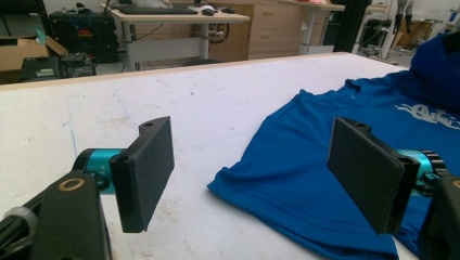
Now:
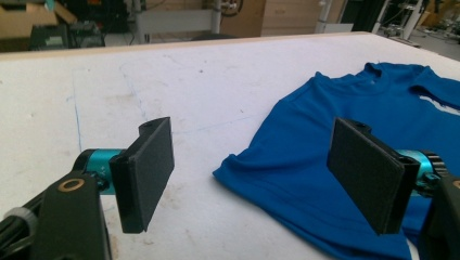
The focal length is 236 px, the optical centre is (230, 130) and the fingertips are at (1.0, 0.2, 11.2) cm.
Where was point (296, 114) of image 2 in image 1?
[284, 129]
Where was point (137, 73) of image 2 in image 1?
[130, 97]
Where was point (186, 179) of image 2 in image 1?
[181, 193]
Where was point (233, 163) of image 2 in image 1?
[227, 175]
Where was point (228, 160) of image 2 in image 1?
[221, 173]
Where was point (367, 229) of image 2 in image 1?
[356, 229]
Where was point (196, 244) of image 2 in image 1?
[194, 253]
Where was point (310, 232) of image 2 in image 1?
[303, 236]
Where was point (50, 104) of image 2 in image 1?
[46, 130]
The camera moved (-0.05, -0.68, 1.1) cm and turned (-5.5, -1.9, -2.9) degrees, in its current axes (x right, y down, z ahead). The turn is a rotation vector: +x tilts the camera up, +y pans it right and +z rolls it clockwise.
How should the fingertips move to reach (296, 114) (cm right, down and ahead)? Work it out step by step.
In image 1: (284, 129)
Lens distortion: small
Corrected for the turn = (284, 129) rotated by (5.5, 1.9, 2.9) degrees = (293, 109)
Shift in y = 109 - 114 = -5 px, too small to triangulate
Depth ≈ 24.0 cm
Right of the camera = (x - centre x) * depth / focal length = (296 - 230) * 24.0 / 236 = 6.7 cm
Down from the camera = (y - centre y) * depth / focal length = (114 - 130) * 24.0 / 236 = -1.6 cm
Offset = (right, down, depth) - fingertips = (6.7, -1.6, 24.0) - (1.0, 0.2, 11.2) = (5.7, -1.8, 12.8) cm
Would the fingertips close on that exact spot? no
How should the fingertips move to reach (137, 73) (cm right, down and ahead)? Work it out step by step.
In image 1: (130, 97)
Lens distortion: small
Corrected for the turn = (130, 97) rotated by (5.5, 1.9, 2.9) degrees = (140, 69)
Shift in y = 69 - 73 = -4 px, too small to triangulate
Depth ≈ 28.7 cm
Right of the camera = (x - centre x) * depth / focal length = (137 - 230) * 28.7 / 236 = -11.3 cm
Down from the camera = (y - centre y) * depth / focal length = (73 - 130) * 28.7 / 236 = -6.9 cm
Offset = (right, down, depth) - fingertips = (-11.3, -6.9, 28.7) - (1.0, 0.2, 11.2) = (-12.3, -7.1, 17.5) cm
Would the fingertips close on that exact spot? no
